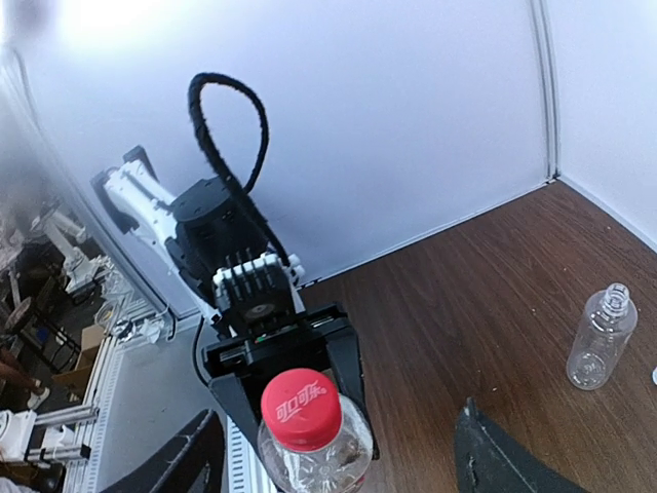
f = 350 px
1. tcp to the bottle at x=608, y=324 along the approach axis, how far
A: 0.078m
B: 0.168m
C: 0.036m
D: 0.361m
B: 0.168m
2. how far till the fingertips are even with the red cap
0.021m
3. Is the gripper to the left of the bottle at x=608, y=324 in the image?
A: No
B: Yes
B: Yes
4. Should the end effector go left or right so it's aligned with the red cap?
A: left
B: right
A: left
